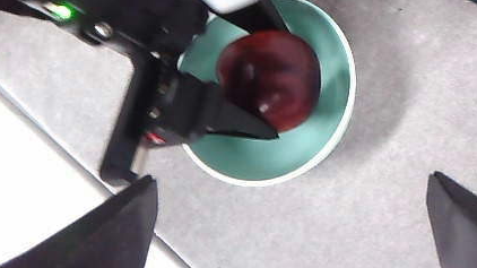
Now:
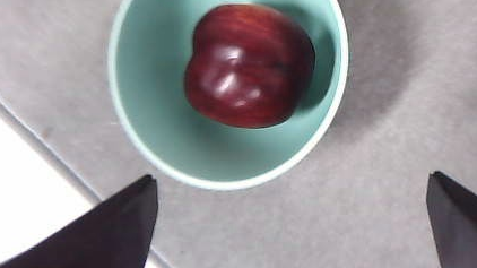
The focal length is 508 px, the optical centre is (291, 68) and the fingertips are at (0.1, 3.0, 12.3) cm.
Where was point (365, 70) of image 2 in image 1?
[370, 103]
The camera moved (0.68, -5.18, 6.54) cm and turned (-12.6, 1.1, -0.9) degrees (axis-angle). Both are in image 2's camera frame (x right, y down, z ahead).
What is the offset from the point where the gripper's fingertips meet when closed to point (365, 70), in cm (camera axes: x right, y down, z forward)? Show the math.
Match in image 1: (370, 103)
Lens distortion: small
Without the rotation = (370, 103) rotated by (12.6, -1.1, 0.9) degrees = (361, -8)
Shift in y = -8 - 70 = -78 px
Pixels from centre = -8 - 68 = -76 px
Depth = (focal length × move down - pixels from centre × move ahead) / shift = (508 × (-5.18) - (-76) × 6.54) / (-78) = (-2631.44 - (-497.04)) / (-78) = -2134.4 / (-78) = 27.4 cm
Right of the camera = (x - centre x) × depth / focal length = (365 - 291) × 27.4 / 508 = 4.0 cm
Down from the camera = (y - centre y) × depth / focal length = (70 - 68) × 27.4 / 508 = 0.1 cm
From the fingertips = (right, down, depth) - fingertips = (4.0, 0.1, 27.4) - (0.1, 3.0, 12.3) = (3.9, -2.9, 15.1) cm
Between the fingers? no
